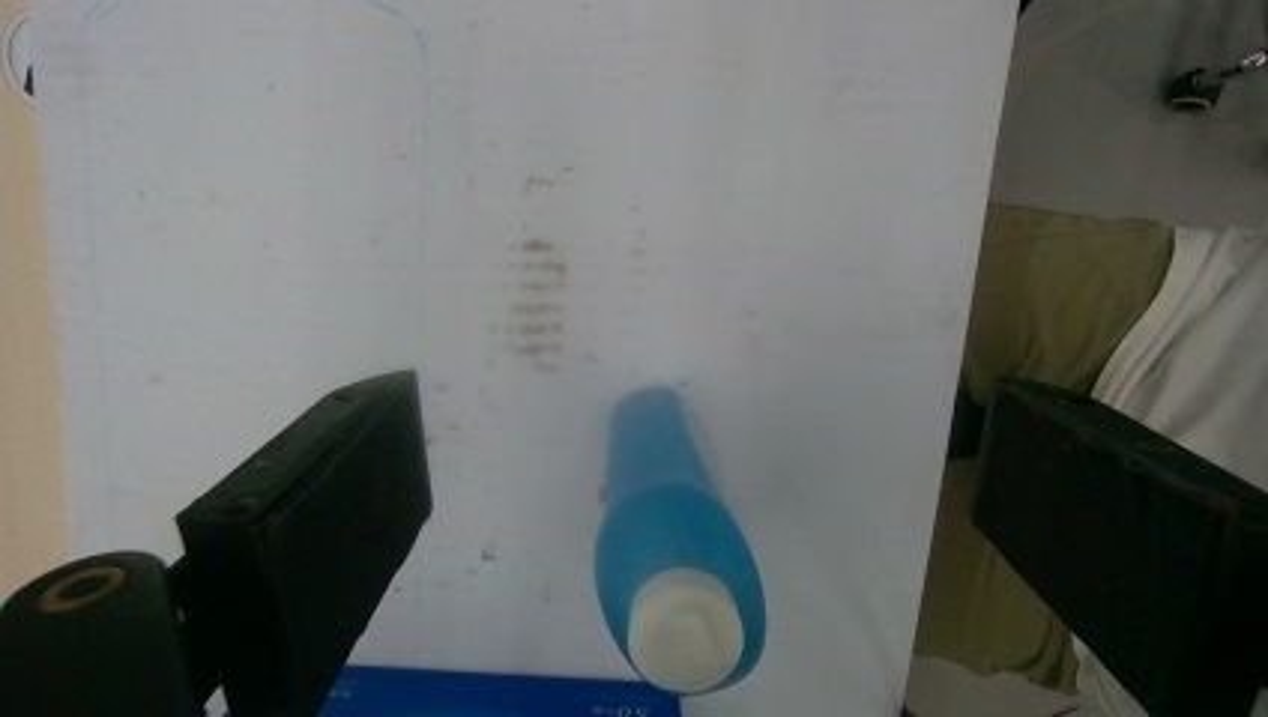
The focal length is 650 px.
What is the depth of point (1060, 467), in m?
0.080
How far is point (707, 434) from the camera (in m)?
0.363
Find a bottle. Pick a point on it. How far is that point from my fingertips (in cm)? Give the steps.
Where the fingertips would meet: at (689, 403), depth: about 11.4 cm
Bottle: at (680, 545), depth: about 19.5 cm
Forward = object depth - fingertip depth = 19.5 - 11.4 = 8.1 cm
Right of the fingertips: about 0.4 cm
Down from the fingertips: about 4.8 cm
Total distance = sqrt(forward^2 + right^2 + down^2) = sqrt(8.1^2 + 0.4^2 + 4.8^2) = 9.4 cm
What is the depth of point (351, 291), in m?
0.350
